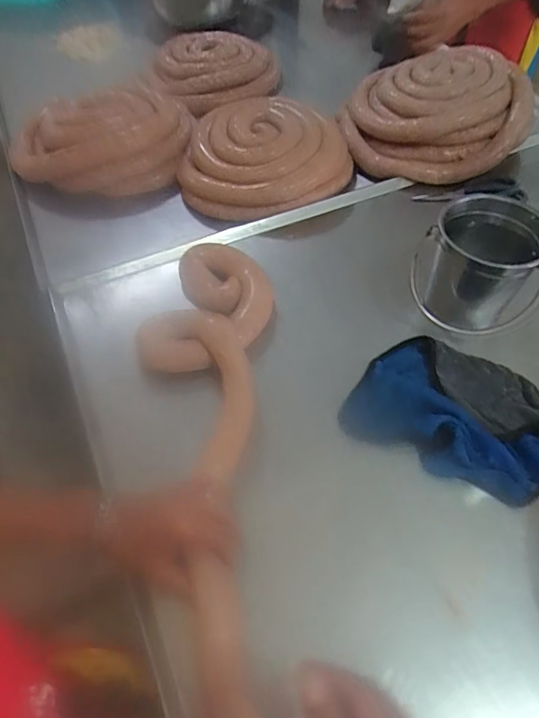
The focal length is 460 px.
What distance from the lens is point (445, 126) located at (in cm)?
79.4

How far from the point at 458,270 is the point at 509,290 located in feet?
0.22

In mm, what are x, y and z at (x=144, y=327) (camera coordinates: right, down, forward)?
(-172, -43, 639)

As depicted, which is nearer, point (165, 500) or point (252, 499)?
point (165, 500)

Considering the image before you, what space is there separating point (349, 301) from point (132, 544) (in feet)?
1.73

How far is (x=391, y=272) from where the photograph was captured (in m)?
0.79

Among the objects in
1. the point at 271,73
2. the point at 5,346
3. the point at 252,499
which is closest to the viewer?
the point at 252,499

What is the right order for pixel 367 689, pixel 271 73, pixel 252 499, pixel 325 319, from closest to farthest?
1. pixel 367 689
2. pixel 252 499
3. pixel 325 319
4. pixel 271 73

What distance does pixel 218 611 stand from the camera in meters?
0.42

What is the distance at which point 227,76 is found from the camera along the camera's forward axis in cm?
101.0

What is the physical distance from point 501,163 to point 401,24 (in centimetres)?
43.1

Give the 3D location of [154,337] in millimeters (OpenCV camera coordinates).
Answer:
(-154, -28, 624)

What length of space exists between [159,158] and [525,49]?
1.07 m

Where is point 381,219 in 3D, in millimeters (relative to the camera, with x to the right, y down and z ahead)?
(195, -243, 805)

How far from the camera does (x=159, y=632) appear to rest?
1.335ft

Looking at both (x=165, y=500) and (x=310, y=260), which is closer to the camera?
(x=165, y=500)

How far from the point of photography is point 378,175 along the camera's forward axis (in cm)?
84.6

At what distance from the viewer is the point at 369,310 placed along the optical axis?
2.566ft

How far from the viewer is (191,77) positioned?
1.00 m

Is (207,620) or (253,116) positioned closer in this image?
(207,620)

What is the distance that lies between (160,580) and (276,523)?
18.4 cm

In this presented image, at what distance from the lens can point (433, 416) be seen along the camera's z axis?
0.54 meters

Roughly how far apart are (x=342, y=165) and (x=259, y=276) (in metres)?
0.30
